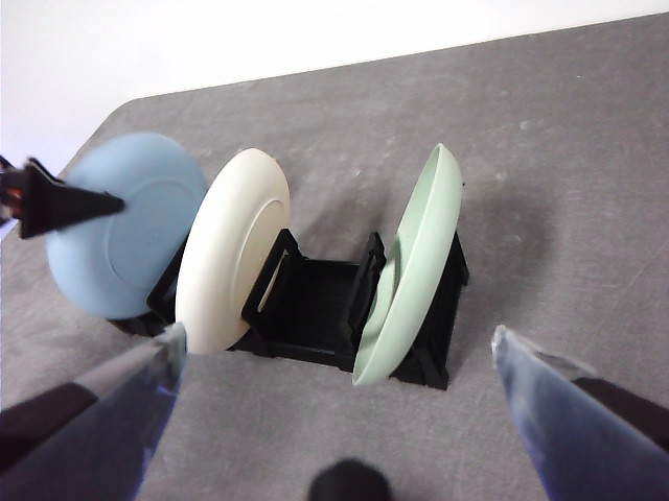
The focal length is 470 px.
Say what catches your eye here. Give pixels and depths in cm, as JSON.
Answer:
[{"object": "green plate", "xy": [413, 271], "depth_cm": 27.1}, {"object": "blue plate", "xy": [127, 224], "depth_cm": 43.2}, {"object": "rack", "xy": [313, 303], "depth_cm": 50.1}, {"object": "cream plate", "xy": [229, 251], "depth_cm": 35.1}]

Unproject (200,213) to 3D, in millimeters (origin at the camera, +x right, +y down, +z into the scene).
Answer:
(-104, -26, 343)

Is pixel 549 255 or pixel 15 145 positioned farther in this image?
pixel 15 145

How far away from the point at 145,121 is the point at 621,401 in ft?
3.27

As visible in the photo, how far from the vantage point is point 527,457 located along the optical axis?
348mm

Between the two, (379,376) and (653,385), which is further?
(653,385)

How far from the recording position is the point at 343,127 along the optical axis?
69.0 cm

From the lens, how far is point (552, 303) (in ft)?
1.35

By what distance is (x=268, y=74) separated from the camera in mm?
872

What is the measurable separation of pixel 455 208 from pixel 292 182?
1.305ft

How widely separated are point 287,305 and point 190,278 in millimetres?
163

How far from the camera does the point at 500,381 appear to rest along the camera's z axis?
38.8 centimetres

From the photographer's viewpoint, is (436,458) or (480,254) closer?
(436,458)

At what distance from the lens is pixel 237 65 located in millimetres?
876

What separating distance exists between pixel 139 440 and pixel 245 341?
0.37 m

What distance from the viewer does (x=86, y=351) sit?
587 mm

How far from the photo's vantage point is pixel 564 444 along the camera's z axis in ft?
0.33

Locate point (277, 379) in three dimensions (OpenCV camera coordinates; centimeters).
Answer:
(-6.4, 12.9, 46.4)
